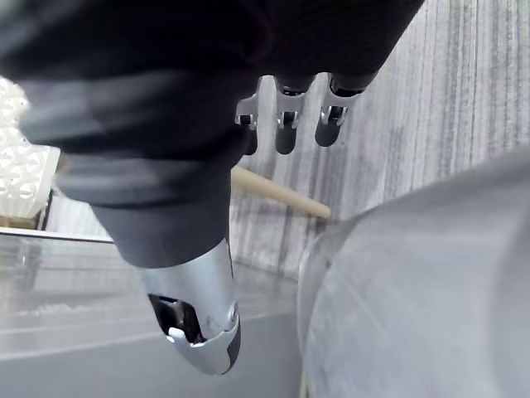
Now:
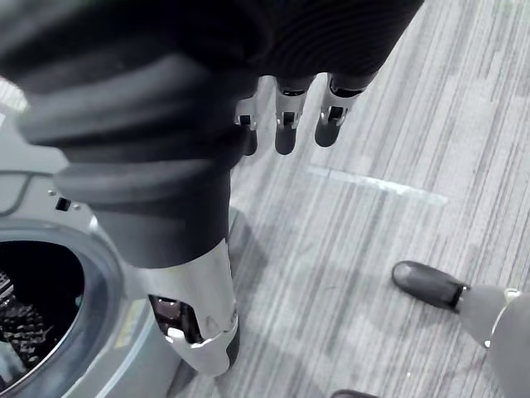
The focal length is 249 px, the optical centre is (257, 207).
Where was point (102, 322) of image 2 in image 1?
out of view
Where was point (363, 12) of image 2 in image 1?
on the gripper
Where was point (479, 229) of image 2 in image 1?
out of view
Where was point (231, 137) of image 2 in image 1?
on the gripper
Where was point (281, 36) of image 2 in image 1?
on the gripper
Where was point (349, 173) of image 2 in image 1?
out of view
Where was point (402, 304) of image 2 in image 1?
out of view
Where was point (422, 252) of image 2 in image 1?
out of view
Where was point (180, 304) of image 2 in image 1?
on the gripper
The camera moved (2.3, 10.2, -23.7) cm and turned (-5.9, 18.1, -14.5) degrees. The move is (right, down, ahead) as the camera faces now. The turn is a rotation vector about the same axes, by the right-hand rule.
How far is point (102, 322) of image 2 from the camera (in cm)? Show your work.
In image 1: out of view, so can't triangulate
Depth ≈ 40.9 cm
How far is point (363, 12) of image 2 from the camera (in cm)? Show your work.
In image 1: it moves with the camera, so can't triangulate
Depth ≈ 6.3 cm
